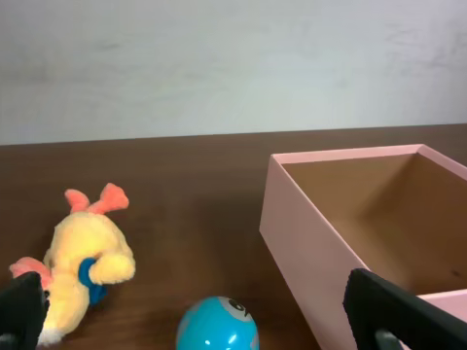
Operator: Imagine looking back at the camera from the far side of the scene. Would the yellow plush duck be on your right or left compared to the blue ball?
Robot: Right
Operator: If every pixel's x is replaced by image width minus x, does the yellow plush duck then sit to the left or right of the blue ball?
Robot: Right
